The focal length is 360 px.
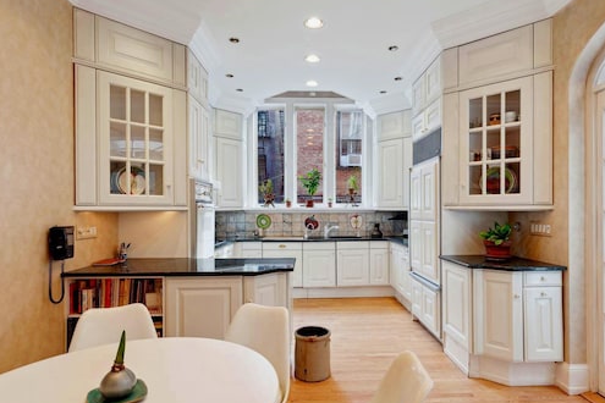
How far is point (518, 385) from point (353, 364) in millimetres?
1296

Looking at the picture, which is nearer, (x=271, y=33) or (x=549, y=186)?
(x=549, y=186)

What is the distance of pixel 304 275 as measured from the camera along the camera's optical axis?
523cm

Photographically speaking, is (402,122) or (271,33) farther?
(402,122)

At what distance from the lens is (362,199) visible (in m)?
5.97

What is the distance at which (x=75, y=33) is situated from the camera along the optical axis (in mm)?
2751

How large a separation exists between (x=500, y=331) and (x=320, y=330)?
4.58 feet

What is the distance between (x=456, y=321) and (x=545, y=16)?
254 cm

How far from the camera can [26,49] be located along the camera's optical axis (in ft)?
7.64

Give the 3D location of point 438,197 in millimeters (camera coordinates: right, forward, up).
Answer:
(1274, 3257, 37)

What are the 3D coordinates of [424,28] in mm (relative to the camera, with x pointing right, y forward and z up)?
(1100, 3166, 1541)

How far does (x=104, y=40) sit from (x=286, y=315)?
2.52 m

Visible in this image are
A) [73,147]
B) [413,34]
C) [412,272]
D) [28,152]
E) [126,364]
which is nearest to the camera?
[126,364]

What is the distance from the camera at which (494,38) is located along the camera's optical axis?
2.91 metres

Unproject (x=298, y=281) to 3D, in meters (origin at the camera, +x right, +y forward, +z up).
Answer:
(-0.04, 5.23, -1.19)

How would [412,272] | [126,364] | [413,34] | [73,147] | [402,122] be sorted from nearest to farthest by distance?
[126,364] → [73,147] → [413,34] → [412,272] → [402,122]

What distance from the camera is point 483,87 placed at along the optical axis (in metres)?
2.97

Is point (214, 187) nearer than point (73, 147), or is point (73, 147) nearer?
point (73, 147)

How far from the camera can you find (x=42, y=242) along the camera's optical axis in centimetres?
245

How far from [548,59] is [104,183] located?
3.56 m

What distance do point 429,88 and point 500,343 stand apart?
2.42m

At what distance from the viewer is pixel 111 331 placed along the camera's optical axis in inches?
78.7

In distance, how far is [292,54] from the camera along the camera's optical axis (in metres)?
3.74
